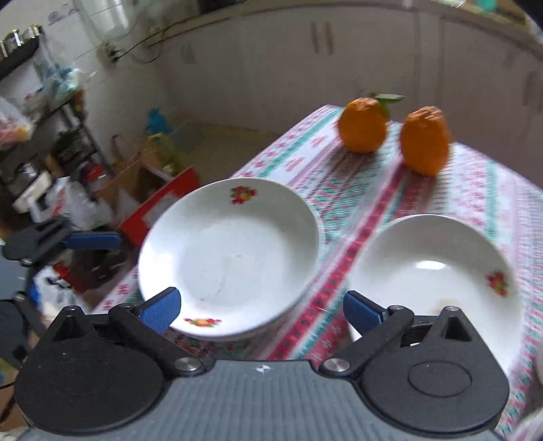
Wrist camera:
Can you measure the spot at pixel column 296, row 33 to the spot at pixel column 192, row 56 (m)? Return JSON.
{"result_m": 0.686}

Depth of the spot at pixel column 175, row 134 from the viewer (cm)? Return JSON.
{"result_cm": 148.8}

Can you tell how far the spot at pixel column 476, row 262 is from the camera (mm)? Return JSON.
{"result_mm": 187}

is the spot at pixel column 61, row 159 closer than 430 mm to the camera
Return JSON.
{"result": false}

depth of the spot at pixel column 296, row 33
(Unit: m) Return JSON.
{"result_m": 0.781}

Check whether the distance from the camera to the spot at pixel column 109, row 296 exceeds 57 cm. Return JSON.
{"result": false}

